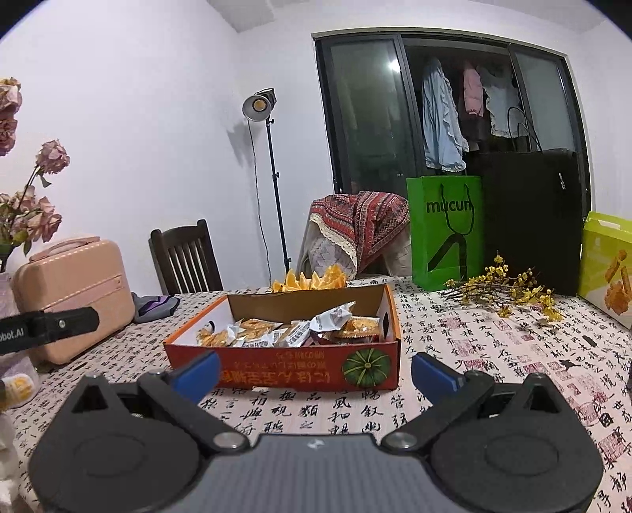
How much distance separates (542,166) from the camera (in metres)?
0.454

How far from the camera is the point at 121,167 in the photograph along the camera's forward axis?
2.641 ft

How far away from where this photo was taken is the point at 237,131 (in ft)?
5.808

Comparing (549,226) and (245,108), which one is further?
(245,108)

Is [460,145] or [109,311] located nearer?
[109,311]

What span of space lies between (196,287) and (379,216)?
0.850 metres

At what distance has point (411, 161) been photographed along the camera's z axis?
194.0 centimetres

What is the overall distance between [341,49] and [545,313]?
2294 millimetres

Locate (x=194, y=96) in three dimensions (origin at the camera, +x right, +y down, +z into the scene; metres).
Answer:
(-0.649, -1.004, 1.227)

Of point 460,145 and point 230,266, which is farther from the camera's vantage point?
point 460,145

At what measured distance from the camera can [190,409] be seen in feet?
0.218

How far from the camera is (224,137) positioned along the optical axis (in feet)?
5.295

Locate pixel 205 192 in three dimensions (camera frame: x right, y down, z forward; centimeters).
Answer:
(-57.8, -48.3, 140.8)

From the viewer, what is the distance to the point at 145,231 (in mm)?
952

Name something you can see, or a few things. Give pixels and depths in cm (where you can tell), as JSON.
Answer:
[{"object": "yellow-green snack carton", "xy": [608, 264]}, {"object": "open orange cardboard box", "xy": [284, 367], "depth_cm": 35.0}]

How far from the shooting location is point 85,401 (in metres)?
0.063

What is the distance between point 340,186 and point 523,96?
70.29 inches

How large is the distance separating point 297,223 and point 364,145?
0.776m
